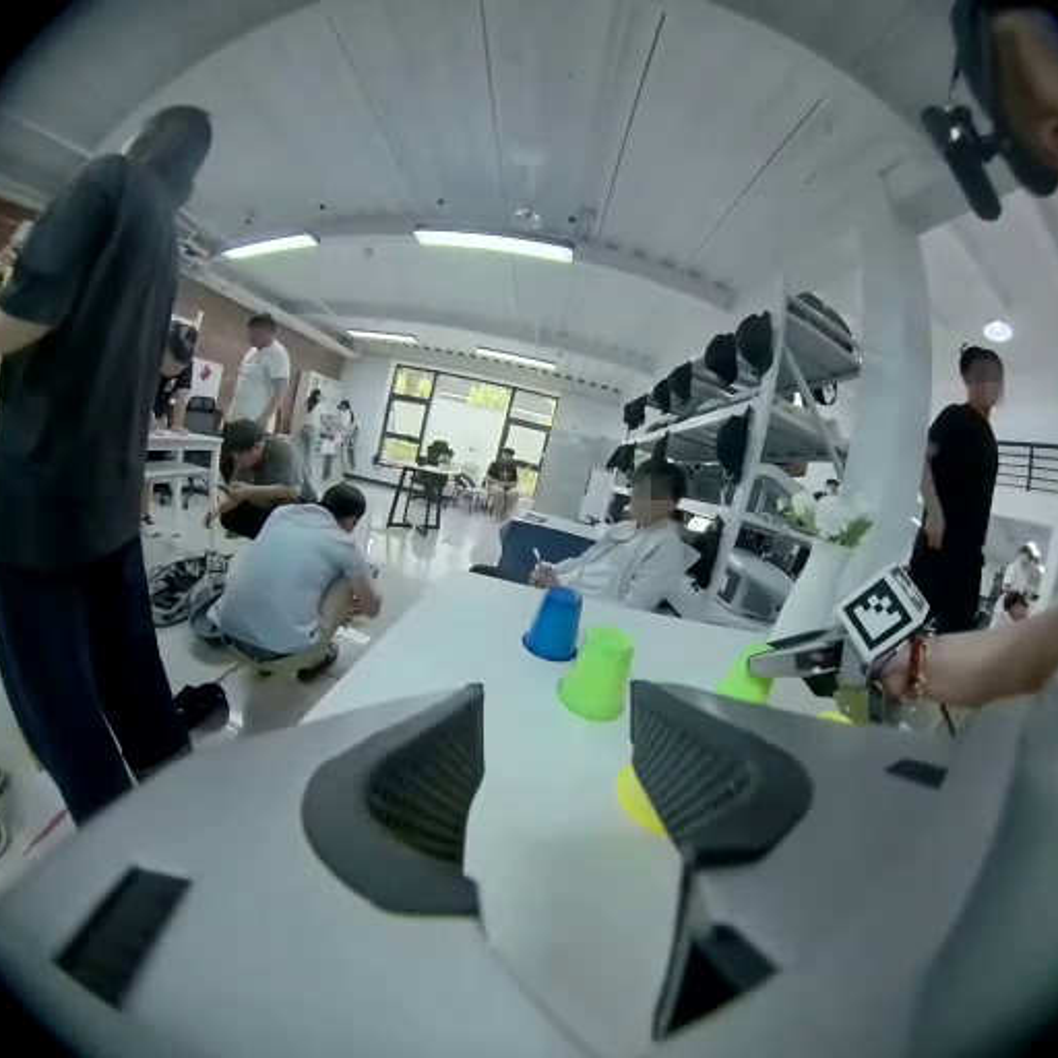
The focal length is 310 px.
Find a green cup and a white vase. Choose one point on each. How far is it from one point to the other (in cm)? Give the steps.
Green cup: at (589, 693), depth: about 27.3 cm
White vase: at (806, 612), depth: about 44.8 cm
Difference in the image plane: about 41.0 cm
Depth difference = 44.8 - 27.3 = 17.5 cm
Distance = sqrt(difference in the image plane^2 + depth difference^2) = sqrt(41.0^2 + 17.5^2) = 44.6 cm
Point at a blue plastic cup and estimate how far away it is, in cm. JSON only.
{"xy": [554, 633], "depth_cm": 36.1}
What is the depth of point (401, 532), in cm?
324.1
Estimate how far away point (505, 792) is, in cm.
18.1
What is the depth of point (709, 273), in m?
1.90
